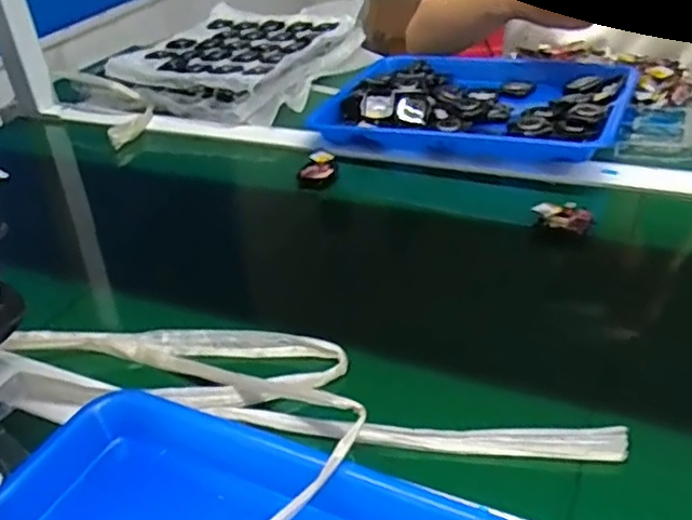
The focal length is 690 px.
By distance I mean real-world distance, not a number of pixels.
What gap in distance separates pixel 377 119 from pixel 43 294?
1.930 feet

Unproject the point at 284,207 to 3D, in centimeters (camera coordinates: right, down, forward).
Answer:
(-14.3, -12.2, 157.6)

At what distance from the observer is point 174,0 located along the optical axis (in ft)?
6.300

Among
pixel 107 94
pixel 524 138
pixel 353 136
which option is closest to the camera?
pixel 524 138

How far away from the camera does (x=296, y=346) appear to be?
49.6cm

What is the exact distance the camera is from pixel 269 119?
83.7 cm

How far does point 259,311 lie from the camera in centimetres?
165.1

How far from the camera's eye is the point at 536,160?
692 millimetres

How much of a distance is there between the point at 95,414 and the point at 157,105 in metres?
0.554

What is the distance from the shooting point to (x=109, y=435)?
0.421 metres

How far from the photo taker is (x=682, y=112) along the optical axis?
0.760 meters

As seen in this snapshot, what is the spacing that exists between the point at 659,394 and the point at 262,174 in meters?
1.061

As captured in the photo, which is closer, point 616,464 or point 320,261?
point 616,464

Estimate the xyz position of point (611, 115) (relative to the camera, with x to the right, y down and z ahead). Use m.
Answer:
(0.261, -0.143, 0.685)

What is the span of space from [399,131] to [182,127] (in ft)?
1.064

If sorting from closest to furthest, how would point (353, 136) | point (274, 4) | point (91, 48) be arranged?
point (353, 136), point (91, 48), point (274, 4)

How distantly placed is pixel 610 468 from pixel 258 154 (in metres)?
0.590

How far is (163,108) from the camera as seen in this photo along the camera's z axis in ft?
2.910

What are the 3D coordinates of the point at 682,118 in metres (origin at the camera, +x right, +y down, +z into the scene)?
(0.363, -0.153, 0.754)

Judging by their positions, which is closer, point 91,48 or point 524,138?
point 524,138

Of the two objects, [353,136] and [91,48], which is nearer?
[353,136]

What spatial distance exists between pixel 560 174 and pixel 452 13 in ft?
1.147

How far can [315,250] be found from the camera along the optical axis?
1639 millimetres
